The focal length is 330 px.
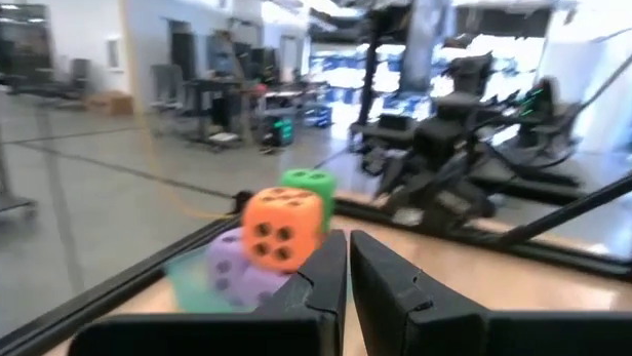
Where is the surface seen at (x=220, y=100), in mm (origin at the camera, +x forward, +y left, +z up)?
(4755, 1370, 1113)

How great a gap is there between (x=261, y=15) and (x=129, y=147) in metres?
2.850

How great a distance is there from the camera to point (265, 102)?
188.98 inches

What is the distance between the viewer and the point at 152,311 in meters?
0.426

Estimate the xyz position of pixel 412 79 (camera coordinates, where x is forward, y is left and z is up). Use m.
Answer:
(1.180, -0.344, 0.349)

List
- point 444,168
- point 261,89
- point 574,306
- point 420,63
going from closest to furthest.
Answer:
point 444,168 < point 574,306 < point 420,63 < point 261,89

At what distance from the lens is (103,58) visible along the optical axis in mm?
5548

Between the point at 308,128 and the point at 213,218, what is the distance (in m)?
3.300

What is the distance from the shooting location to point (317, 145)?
16.970 ft

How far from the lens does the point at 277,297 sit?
0.210 ft

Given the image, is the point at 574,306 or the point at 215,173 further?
the point at 215,173

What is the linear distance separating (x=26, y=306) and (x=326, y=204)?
1.782m

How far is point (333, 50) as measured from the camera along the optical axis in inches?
204.94

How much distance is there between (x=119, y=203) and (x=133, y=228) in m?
0.496

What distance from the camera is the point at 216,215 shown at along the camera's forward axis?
2.599 meters

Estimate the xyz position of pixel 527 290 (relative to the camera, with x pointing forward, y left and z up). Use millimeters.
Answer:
(546, -354, -189)

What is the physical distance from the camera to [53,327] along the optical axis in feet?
1.206

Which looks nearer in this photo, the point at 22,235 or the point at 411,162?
the point at 411,162

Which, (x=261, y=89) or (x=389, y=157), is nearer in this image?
(x=389, y=157)

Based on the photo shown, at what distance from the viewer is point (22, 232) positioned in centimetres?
209.4

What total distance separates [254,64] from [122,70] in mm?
2448

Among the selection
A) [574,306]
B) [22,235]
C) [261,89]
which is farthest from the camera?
[261,89]
